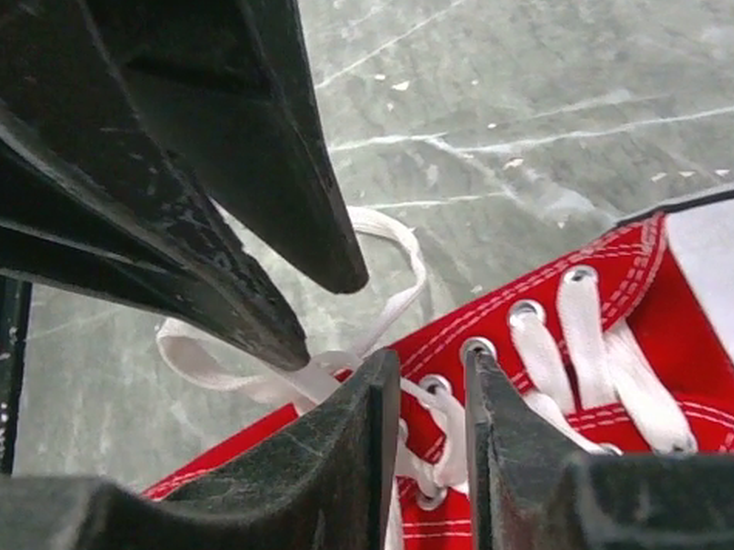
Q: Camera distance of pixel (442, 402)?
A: 17 cm.
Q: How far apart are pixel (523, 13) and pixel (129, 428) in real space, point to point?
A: 23 cm.
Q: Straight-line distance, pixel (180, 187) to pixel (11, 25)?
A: 4 cm.
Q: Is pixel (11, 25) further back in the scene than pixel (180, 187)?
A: No.
